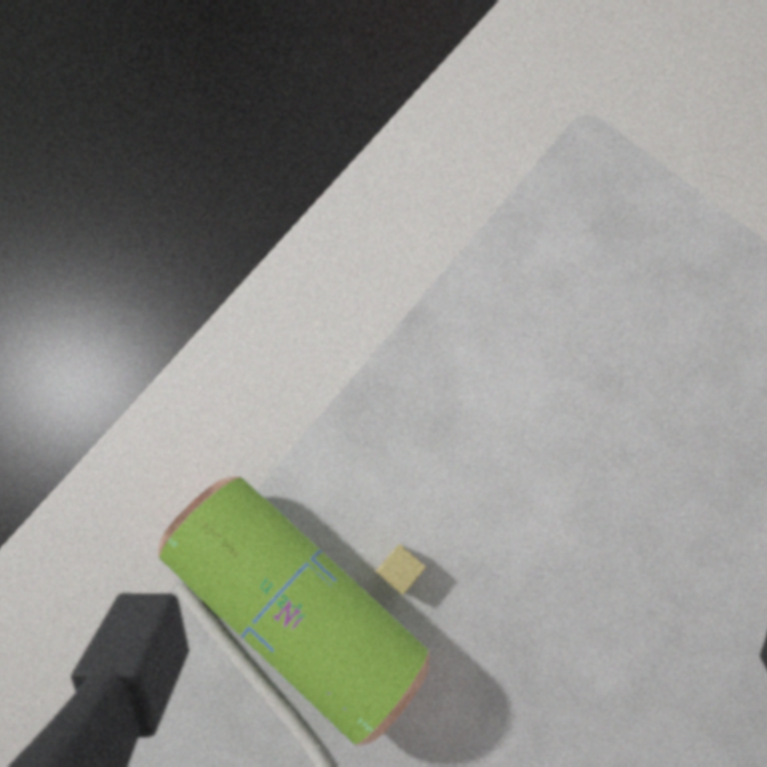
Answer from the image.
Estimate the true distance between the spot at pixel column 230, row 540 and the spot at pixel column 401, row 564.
3.4 inches
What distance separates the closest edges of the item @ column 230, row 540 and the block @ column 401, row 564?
0.4 inches
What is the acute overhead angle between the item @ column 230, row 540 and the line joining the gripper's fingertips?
41 degrees
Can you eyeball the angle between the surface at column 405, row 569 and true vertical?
90 degrees
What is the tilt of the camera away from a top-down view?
12 degrees
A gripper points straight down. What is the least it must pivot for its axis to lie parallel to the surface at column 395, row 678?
67 degrees
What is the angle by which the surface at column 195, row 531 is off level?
5 degrees
